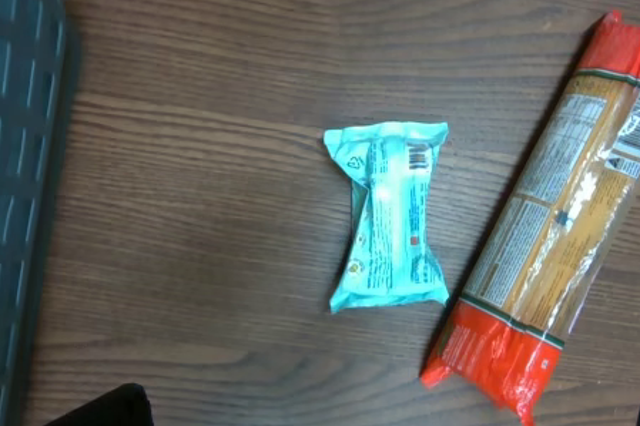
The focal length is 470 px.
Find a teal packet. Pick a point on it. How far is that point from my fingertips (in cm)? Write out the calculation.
Where the fingertips would meet: pixel (382, 411), depth ≈ 9.5 cm
Teal packet: pixel (382, 153), depth ≈ 30.3 cm
Ahead = object depth − fingertip depth = 30.3 − 9.5 = 20.8 cm
Right of the fingertips ≈ -0.2 cm
Down from the fingertips ≈ -9.6 cm
Distance = √(ahead² + right² + down²) = √(20.8² + (-0.2)² + (-9.6)²) = 22.9 cm
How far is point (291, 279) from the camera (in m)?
0.329
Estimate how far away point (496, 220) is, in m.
0.346
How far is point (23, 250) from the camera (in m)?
0.283
